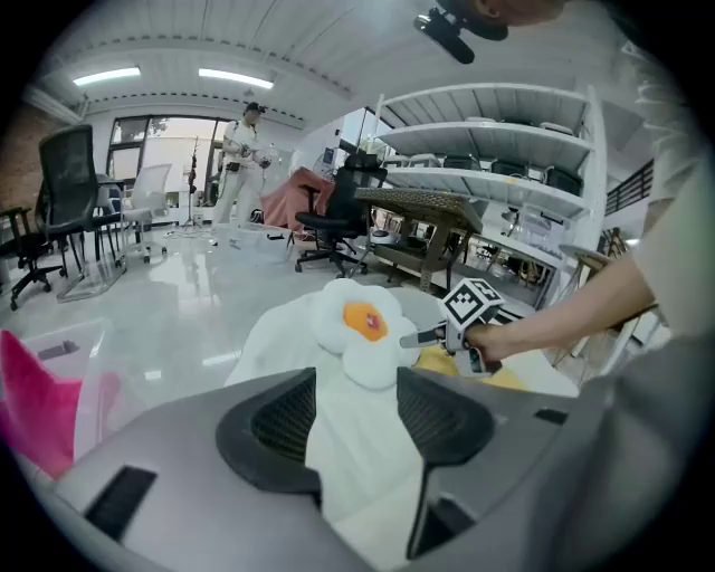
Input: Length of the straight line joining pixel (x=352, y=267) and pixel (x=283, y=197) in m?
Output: 0.99
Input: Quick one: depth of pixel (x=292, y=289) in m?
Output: 1.04
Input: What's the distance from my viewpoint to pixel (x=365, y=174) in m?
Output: 1.43
